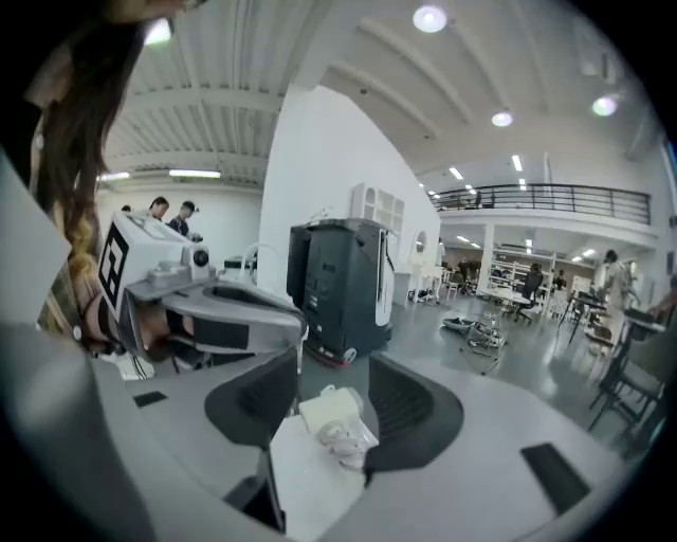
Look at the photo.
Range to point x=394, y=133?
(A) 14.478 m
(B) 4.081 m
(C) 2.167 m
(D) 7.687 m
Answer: B
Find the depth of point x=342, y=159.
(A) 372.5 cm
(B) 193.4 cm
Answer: B
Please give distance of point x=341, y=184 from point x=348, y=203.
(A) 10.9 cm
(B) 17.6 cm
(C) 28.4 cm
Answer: C
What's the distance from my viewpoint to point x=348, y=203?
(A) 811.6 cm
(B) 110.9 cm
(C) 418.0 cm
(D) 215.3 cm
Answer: D
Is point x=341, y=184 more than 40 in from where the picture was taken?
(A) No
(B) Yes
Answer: B
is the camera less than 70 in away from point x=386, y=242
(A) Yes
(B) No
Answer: A
